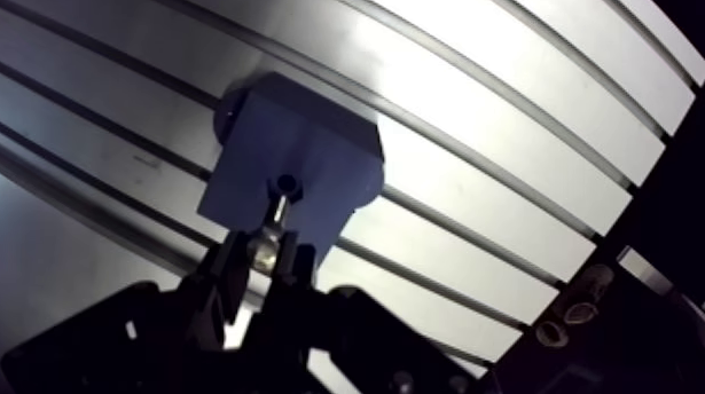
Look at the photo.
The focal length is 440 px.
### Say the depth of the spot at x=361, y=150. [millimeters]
214 mm.

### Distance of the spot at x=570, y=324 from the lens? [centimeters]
Roughly 155.2 cm from the viewpoint.

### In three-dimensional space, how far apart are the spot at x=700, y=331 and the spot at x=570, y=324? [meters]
Looks like 0.616 m.

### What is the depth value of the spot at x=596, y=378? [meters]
I'd estimate 1.707 m.

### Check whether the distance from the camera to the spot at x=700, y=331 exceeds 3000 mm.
no

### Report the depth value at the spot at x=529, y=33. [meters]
That's 0.252 m.

